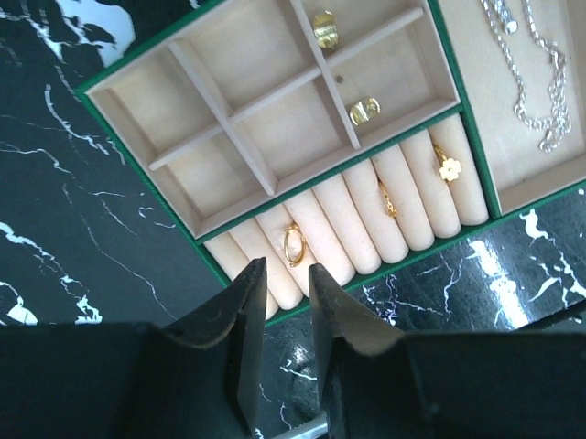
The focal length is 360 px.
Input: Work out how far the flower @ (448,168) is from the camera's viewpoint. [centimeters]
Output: It's 17.0 cm away.
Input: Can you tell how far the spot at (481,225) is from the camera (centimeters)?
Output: Roughly 18.7 cm.
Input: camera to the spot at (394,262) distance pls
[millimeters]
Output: Its depth is about 196 mm.
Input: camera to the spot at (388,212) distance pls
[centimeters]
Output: I'd say 18.4 cm.
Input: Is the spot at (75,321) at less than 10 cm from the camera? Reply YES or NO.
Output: NO
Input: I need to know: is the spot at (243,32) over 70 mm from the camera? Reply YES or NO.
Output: YES
